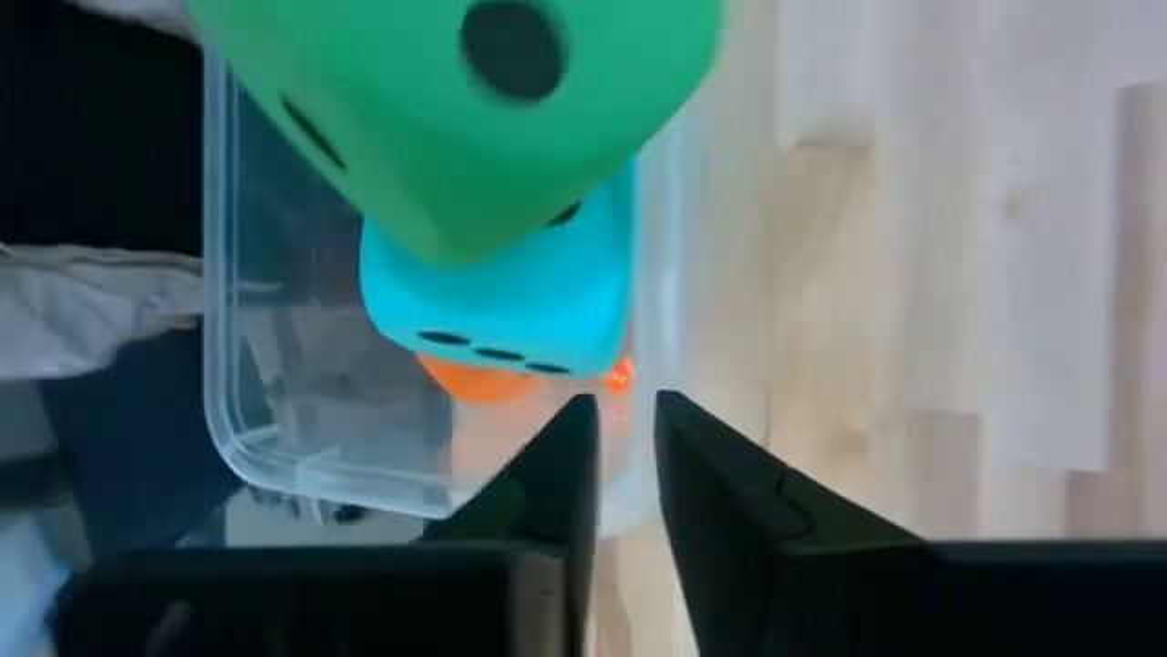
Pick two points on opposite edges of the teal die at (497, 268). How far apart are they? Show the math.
Actual span ≈ 8.0 cm
Opposite edges: (360, 268), (631, 268)
Span in the image = 631 - 360 = 271 px
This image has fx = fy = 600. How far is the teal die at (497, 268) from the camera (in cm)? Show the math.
Depth = focal length × actual span / span in the image = 600 × 8.0 / 271 = 17.7 cm
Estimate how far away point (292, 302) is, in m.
0.258
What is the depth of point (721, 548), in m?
0.071
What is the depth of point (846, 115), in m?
0.275
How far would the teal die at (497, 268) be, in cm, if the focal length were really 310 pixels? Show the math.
Depth = focal length × actual span / span in the image = 310 × 8.0 / 271 = 9.2 cm
